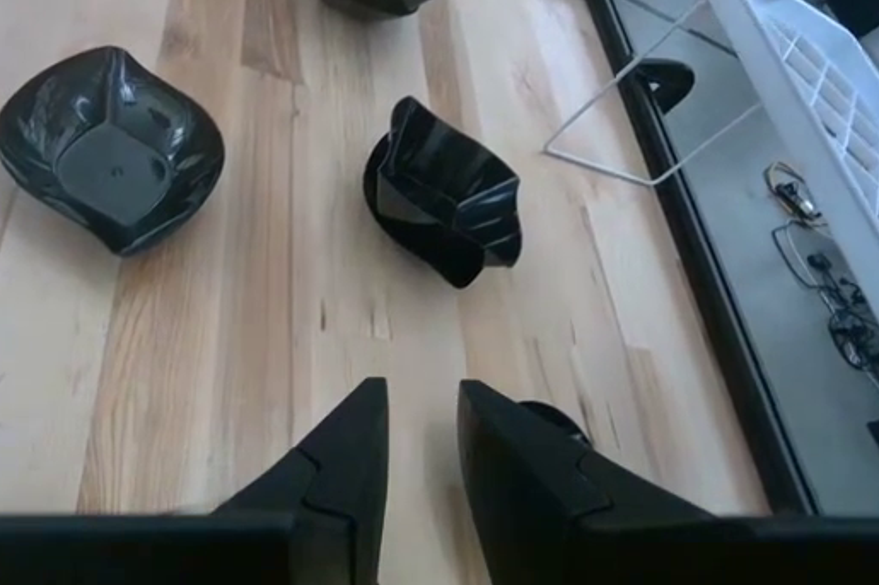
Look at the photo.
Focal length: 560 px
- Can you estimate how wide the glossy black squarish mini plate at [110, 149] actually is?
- 85 millimetres
